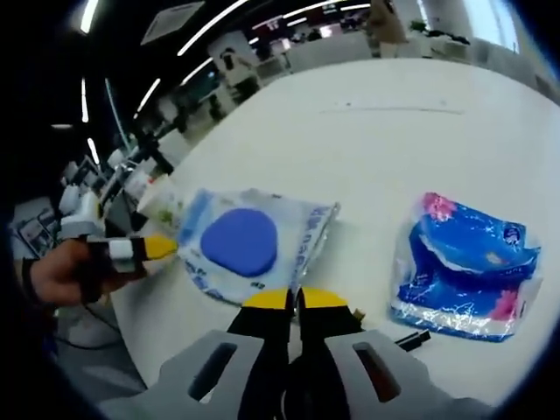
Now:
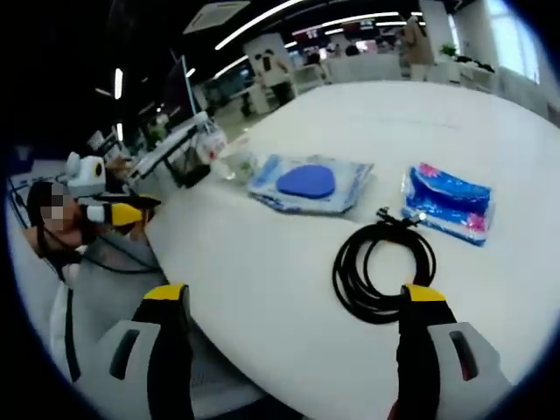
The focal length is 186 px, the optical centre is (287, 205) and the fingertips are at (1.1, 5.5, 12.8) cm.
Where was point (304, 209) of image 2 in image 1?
[229, 298]
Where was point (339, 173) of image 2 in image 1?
[283, 225]
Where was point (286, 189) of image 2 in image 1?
[211, 254]
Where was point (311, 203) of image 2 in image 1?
[238, 287]
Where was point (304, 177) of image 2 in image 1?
[235, 232]
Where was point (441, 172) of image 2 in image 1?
[456, 205]
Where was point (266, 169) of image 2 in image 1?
[193, 213]
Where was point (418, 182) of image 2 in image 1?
[424, 251]
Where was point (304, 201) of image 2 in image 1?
[233, 280]
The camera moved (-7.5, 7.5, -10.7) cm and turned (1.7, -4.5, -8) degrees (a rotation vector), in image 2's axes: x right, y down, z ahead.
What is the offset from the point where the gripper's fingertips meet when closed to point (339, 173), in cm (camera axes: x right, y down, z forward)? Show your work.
Same point in image 1: (283, 225)
Lens distortion: small
With the camera's turn undone = (283, 225) rotated by (-1.7, 4.5, 8) degrees = (294, 231)
Parallax in y = 231 - 173 = 58 px
Pixels from centre = 231 - 205 = 26 px
Depth = (focal length * move down - pixels from centre * move ahead) / parallax = (186 * 7.5 - 26 * (-10.7)) / 58 = (1395 - (-278.2)) / 58 = 1673.2 / 58 = 28.8 cm
Right of the camera ≈ 8.2 cm
Down from the camera ≈ -5.2 cm
From the fingertips = (right, down, depth) - fingertips = (8.2, -5.2, 28.8) - (1.1, 5.5, 12.8) = (7.1, -10.7, 16.0) cm
Between the fingers? no
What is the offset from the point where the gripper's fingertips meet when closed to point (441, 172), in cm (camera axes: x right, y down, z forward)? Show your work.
Same point in image 1: (456, 205)
Lens distortion: too large to triangulate
Depth by eye ≈ 20.6 cm
Right of the camera ≈ 23.2 cm
Down from the camera ≈ -5.0 cm
From the fingertips = (right, down, depth) - fingertips = (23.2, -5.0, 20.6) - (1.1, 5.5, 12.8) = (22.1, -10.5, 7.8) cm
Between the fingers? no
